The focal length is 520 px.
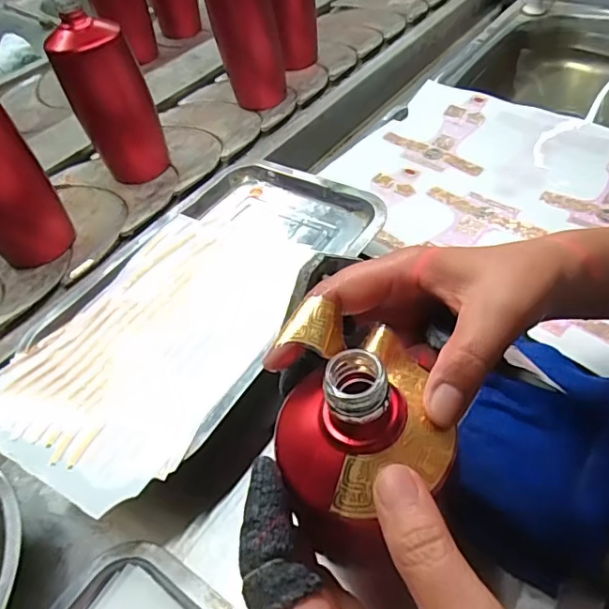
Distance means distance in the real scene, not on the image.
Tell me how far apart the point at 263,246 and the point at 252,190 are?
3.30 inches

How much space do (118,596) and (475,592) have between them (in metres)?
0.269

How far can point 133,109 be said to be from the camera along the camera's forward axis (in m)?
0.610

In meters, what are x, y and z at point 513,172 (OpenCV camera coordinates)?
(0.243, -0.154, 0.570)

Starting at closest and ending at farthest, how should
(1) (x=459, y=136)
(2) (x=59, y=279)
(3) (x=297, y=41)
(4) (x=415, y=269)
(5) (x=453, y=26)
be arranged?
(4) (x=415, y=269), (2) (x=59, y=279), (1) (x=459, y=136), (3) (x=297, y=41), (5) (x=453, y=26)

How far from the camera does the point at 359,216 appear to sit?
49.2 cm

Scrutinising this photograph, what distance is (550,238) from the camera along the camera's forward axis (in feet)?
0.873

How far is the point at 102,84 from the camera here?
57.8cm

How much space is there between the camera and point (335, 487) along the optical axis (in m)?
0.212

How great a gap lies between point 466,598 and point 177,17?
3.443 feet

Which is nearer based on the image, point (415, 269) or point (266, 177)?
point (415, 269)

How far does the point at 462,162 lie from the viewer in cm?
59.8

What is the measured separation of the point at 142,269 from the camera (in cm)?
50.1

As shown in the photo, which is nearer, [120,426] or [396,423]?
[396,423]

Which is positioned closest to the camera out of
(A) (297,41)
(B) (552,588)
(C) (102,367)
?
(B) (552,588)

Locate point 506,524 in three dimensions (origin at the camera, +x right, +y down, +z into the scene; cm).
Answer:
(12.3, 13.0, 32.1)

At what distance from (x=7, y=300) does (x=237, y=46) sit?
0.421 m

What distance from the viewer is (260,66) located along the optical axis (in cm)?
71.1

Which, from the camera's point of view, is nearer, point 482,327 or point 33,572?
point 482,327

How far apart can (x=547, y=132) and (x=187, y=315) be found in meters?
0.497

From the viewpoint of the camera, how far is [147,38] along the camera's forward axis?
90.7 centimetres

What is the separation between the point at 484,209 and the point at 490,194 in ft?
0.092

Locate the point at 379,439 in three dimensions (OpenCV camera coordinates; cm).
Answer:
(3.1, 5.2, 21.3)
